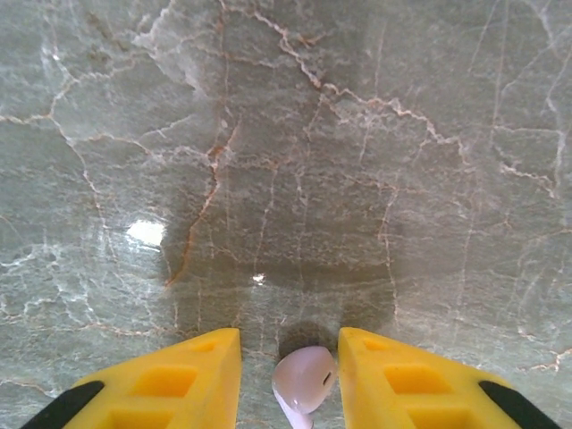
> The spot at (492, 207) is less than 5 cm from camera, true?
nope
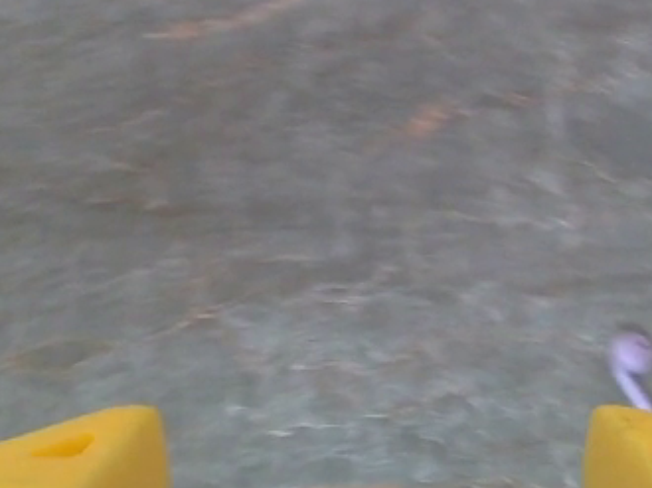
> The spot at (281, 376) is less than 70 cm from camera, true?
yep
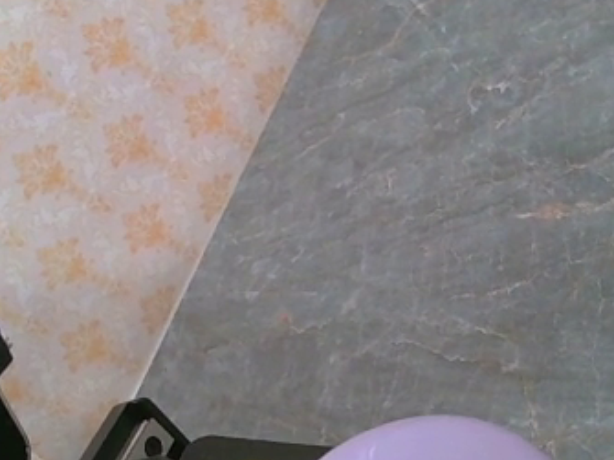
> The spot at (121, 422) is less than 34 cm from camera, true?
yep
